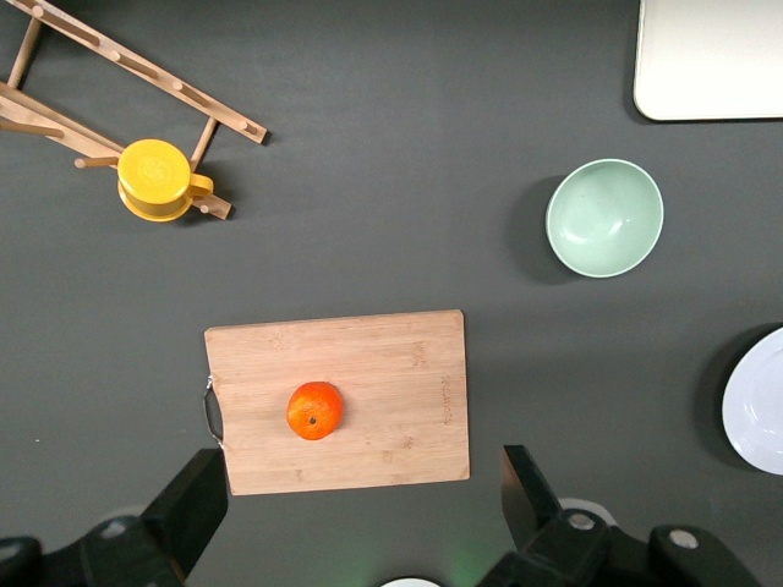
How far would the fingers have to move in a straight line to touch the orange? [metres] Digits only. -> 0.422
